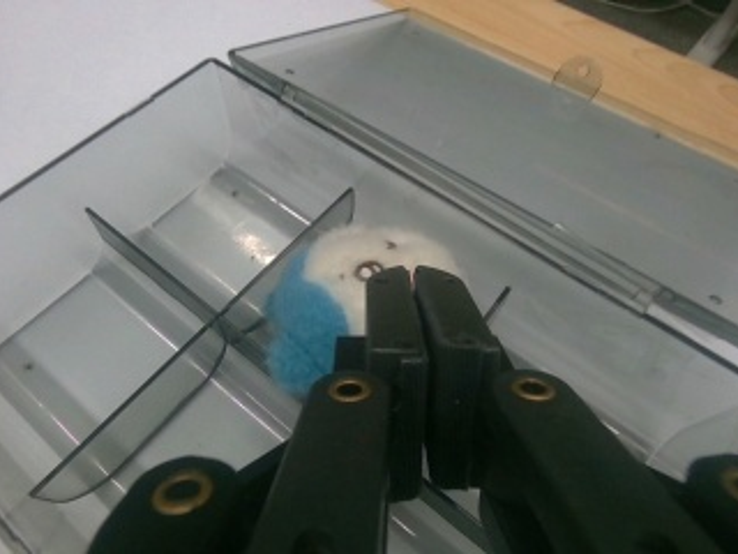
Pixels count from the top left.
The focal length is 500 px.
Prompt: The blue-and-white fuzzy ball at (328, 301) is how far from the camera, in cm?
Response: About 11.0 centimetres.

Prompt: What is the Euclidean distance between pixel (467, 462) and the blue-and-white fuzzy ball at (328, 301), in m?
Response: About 0.047 metres.

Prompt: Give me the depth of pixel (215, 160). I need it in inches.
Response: About 7.5 inches.

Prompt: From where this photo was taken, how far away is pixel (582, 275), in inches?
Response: About 5.0 inches.

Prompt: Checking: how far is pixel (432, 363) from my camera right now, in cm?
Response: About 7.6 centimetres.

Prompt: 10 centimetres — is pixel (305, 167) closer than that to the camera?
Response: Nope.

